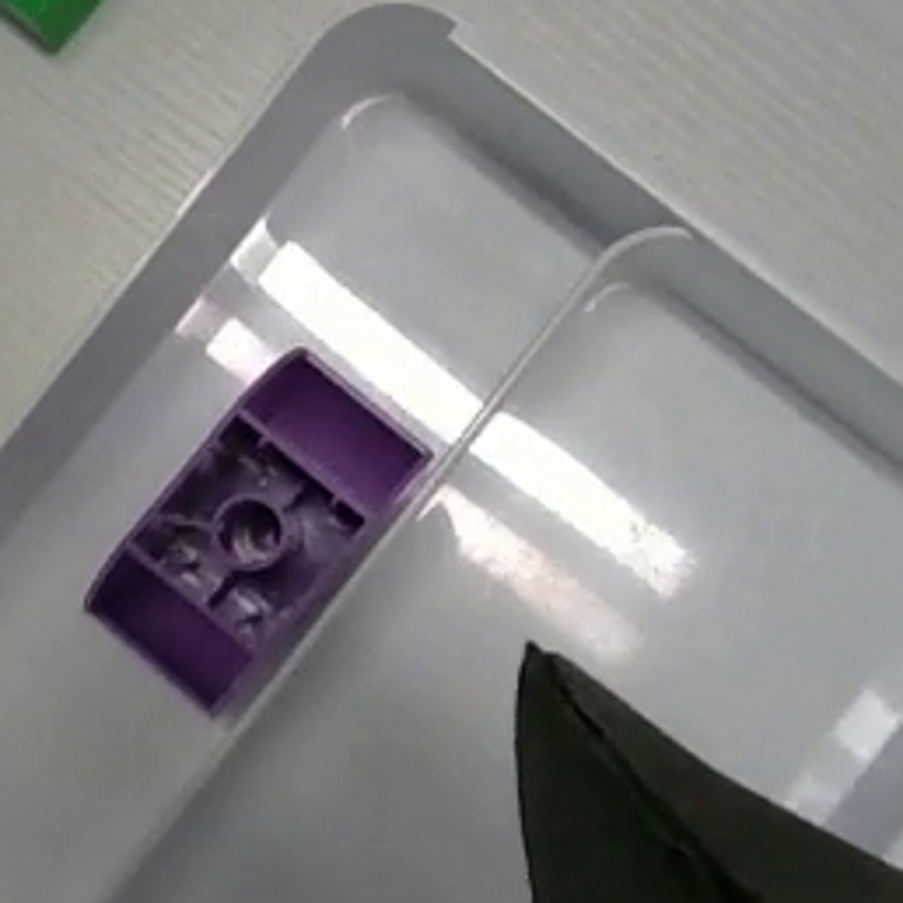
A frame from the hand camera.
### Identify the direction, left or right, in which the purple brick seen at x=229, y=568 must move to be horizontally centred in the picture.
Right

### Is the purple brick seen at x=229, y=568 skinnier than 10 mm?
Nope

